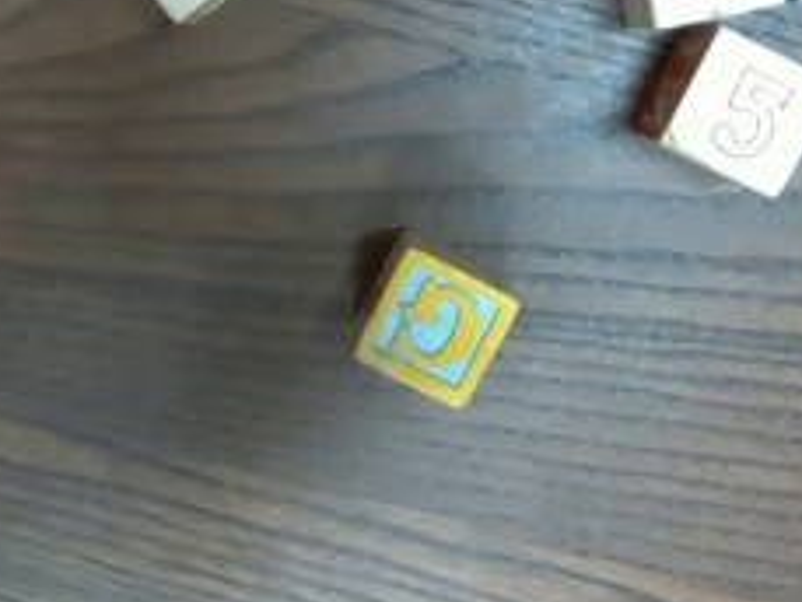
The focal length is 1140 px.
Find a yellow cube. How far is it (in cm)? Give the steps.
Location: (443, 313)
Opposite edges: (371, 297), (490, 357)
Size in pixels = √((490 − 371)² + (357 − 297)²) = 133 px
True size ≈ 3.1 cm
Depth = focal length × true size / size in pixels = 1140 × 3.1 / 133 = 26.6 cm
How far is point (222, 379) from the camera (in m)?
0.301
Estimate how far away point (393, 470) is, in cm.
30.4
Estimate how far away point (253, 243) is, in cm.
29.4
